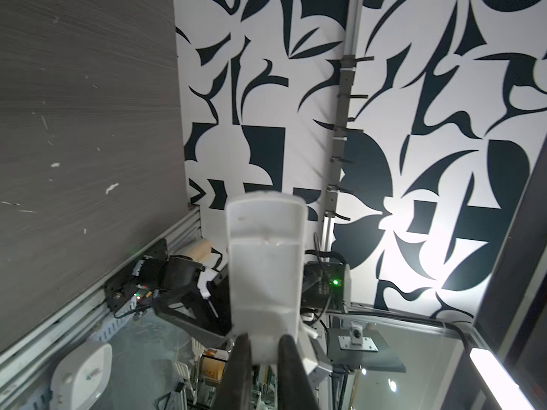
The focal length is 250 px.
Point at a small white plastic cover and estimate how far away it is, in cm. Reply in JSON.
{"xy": [266, 217], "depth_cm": 8.0}
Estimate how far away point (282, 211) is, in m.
0.079
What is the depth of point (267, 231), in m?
0.082
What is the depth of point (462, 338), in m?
0.749
